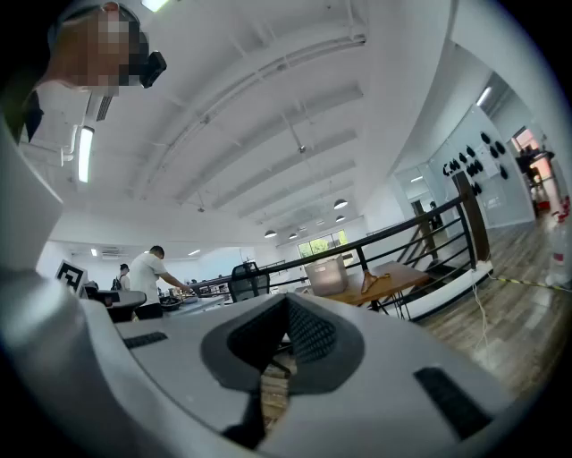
Q: Distance of the spot at pixel (267, 115) from the lens?
A: Approximately 2.23 m.
Q: Relative to the camera, is the spot at pixel (188, 204) farther off than the spot at pixel (184, 190)?
A: Yes.
Q: What's farther from the viewpoint: the spot at pixel (353, 292) or the spot at pixel (236, 145)?
A: The spot at pixel (236, 145).
Q: Depth estimate for the spot at pixel (283, 140), please.
A: Approximately 3.03 m.
Q: Length of the straight line joining the spot at pixel (353, 292) and the spot at pixel (267, 115)?
A: Approximately 3.11 m.
Q: What distance separates the spot at pixel (231, 129) from the camera?
A: Approximately 2.28 m.
Q: I need the actual distance from the spot at pixel (184, 190) to the spot at pixel (231, 129), not the on-screen one.
A: Approximately 2.39 m.
